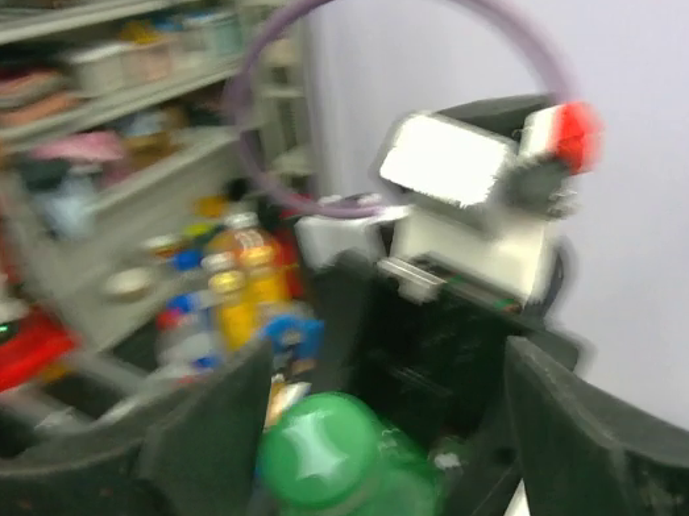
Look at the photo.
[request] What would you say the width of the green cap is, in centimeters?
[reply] 3.2 cm
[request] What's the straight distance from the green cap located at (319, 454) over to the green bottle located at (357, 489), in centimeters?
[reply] 1.4 cm
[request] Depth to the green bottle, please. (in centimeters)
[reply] 12.9 cm
